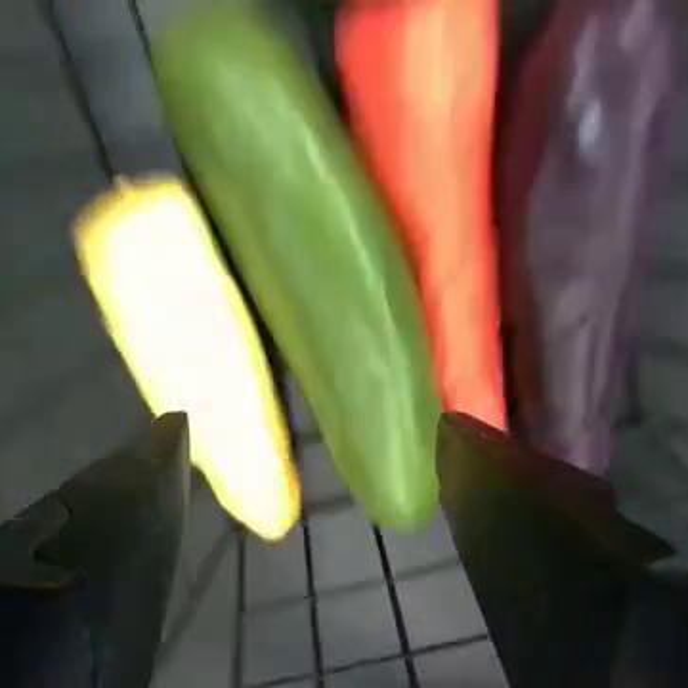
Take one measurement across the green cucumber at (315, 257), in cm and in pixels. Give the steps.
Actual size ≈ 4.5 cm
Opposite edges: (247, 290), (394, 221)
Apparent size = √((394 − 247)² + (290 − 221)²) = 162 px
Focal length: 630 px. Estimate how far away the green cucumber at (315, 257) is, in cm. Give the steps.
Depth = focal length × actual size / apparent size = 630 × 4.5 / 162 = 17.5 cm
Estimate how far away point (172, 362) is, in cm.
18.3
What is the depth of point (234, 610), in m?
0.25
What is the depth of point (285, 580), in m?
0.24
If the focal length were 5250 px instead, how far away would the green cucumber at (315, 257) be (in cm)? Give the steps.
Depth = focal length × actual size / apparent size = 5250 × 4.5 / 162 = 145.8 cm
